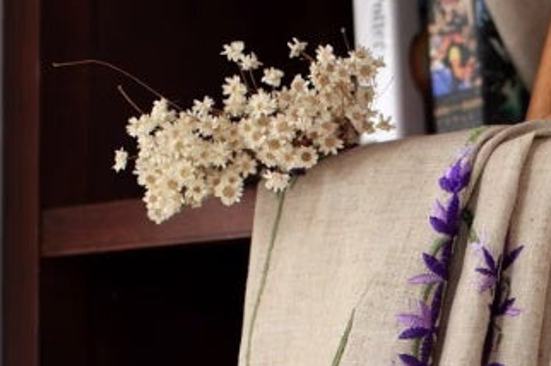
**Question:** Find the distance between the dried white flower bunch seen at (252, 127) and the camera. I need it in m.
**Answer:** ~1.449 m

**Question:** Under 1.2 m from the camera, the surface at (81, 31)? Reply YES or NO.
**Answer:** NO

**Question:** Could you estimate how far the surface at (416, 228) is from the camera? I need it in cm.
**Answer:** ~139.2 cm

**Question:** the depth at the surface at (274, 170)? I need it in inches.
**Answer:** ~58.0 in

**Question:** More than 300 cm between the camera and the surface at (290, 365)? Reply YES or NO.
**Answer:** NO

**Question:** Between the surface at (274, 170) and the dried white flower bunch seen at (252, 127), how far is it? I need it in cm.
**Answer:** ~3.8 cm

